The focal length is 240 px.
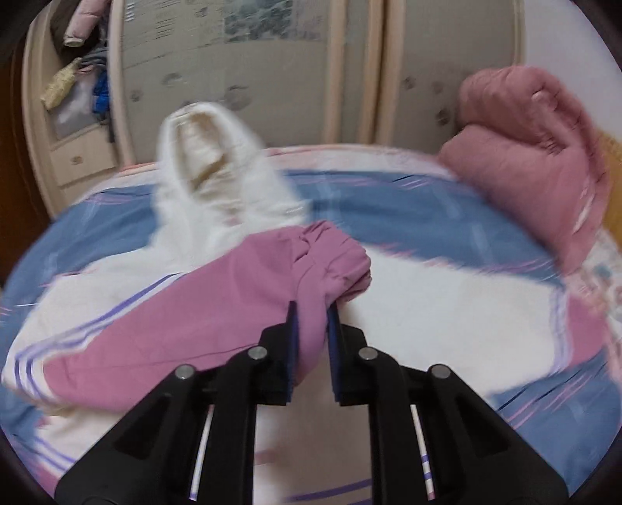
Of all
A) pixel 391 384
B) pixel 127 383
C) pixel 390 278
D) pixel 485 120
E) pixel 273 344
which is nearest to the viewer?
pixel 391 384

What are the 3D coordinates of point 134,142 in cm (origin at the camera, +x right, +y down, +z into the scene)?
(-65.8, -38.9, 64.3)

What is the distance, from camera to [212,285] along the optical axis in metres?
0.164

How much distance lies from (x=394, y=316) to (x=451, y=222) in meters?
0.311

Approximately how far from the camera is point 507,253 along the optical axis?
0.376 m

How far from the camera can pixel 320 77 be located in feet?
2.178

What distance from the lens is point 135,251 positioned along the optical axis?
0.271 meters

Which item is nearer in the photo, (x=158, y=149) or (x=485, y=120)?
(x=485, y=120)

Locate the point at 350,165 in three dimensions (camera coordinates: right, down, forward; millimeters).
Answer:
(108, -230, 640)

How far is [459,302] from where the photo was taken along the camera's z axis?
10.12 inches

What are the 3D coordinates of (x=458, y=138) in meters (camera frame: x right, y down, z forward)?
(0.530, -0.392, 0.678)

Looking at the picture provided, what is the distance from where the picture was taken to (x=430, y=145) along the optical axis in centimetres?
90.5

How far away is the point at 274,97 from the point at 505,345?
2.853 ft

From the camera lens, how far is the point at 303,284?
13.8cm

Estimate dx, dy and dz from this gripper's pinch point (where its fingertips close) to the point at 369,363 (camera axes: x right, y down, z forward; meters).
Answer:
(0.019, 0.003, -0.060)

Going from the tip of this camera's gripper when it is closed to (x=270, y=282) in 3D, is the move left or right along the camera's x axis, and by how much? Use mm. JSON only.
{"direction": "left", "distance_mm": 27}

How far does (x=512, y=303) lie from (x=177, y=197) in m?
0.495

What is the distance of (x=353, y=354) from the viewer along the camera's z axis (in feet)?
0.253

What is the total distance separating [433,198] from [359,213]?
9.07 inches

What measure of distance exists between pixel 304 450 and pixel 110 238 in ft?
1.519

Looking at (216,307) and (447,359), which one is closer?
(216,307)

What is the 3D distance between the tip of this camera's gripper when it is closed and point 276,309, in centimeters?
2.5

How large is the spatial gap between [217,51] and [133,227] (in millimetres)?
617

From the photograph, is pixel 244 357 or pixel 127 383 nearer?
pixel 244 357

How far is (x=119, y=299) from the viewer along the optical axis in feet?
0.718

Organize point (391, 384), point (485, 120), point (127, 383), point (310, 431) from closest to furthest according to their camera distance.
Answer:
point (391, 384) → point (127, 383) → point (310, 431) → point (485, 120)

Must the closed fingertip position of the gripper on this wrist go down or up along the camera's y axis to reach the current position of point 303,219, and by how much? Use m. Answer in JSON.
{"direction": "up", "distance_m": 0.069}
